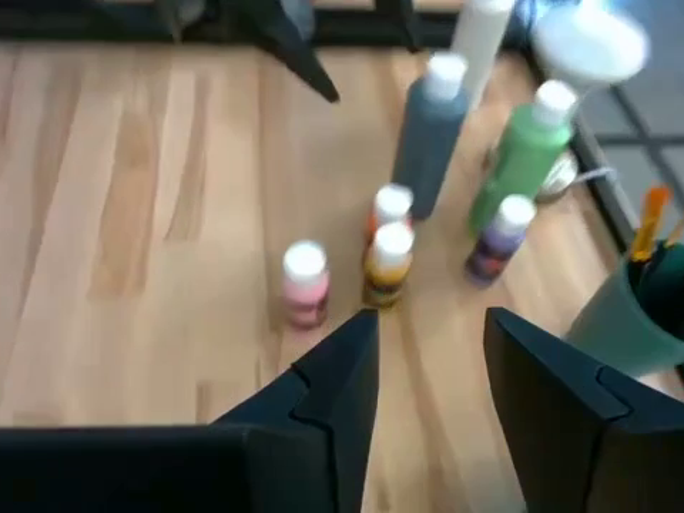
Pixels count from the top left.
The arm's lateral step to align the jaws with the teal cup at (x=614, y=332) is 14.1 centimeters to the right.
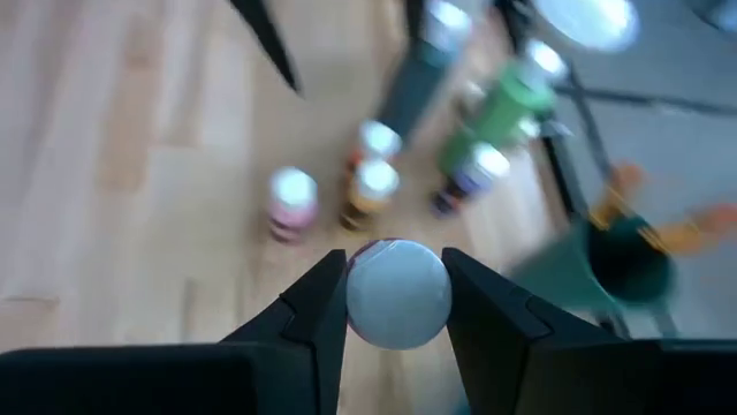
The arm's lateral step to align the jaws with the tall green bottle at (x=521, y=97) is 11.5 centimeters to the right.
